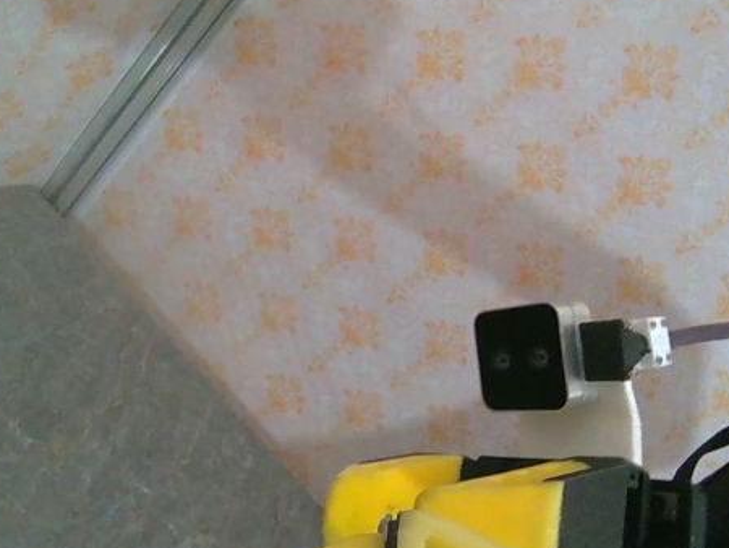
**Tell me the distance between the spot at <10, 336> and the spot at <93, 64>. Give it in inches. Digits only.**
10.5

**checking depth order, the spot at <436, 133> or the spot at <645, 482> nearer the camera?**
spot at <645, 482>

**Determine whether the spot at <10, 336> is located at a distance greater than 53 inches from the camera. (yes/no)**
no

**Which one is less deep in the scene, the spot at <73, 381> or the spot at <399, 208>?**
spot at <73, 381>

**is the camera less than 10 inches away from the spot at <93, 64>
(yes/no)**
no

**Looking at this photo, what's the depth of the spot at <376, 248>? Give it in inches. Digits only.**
26.1

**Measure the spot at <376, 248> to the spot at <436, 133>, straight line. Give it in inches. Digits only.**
5.1

